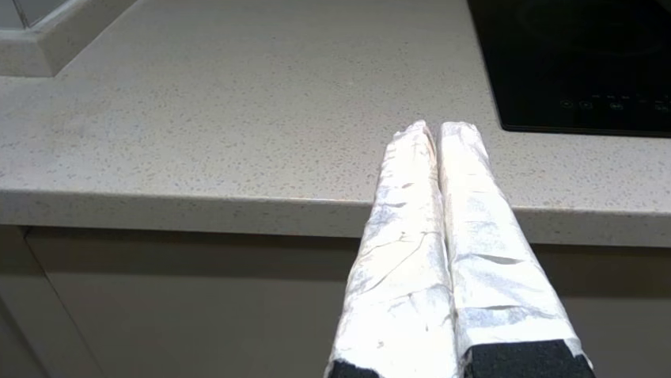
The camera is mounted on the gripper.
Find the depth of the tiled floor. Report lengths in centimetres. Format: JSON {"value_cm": null}
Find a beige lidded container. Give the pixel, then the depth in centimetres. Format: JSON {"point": null, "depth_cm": null}
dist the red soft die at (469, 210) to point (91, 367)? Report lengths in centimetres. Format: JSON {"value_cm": null}
